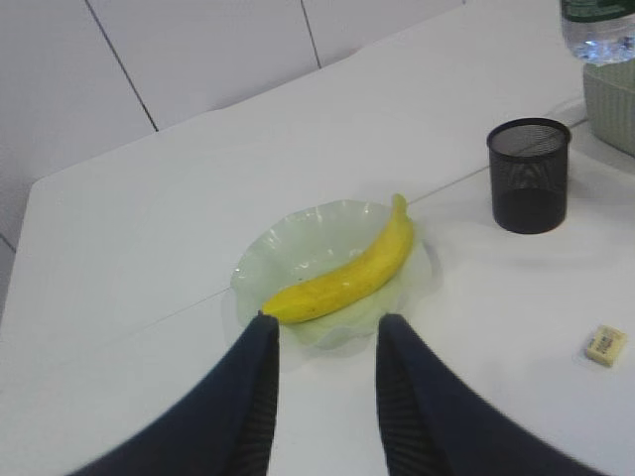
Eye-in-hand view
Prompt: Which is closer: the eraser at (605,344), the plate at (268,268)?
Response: the eraser

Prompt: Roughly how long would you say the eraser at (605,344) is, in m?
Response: 0.034 metres

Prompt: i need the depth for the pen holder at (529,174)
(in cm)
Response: 50.5 centimetres

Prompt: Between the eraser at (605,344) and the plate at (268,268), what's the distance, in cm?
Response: 34.4 centimetres

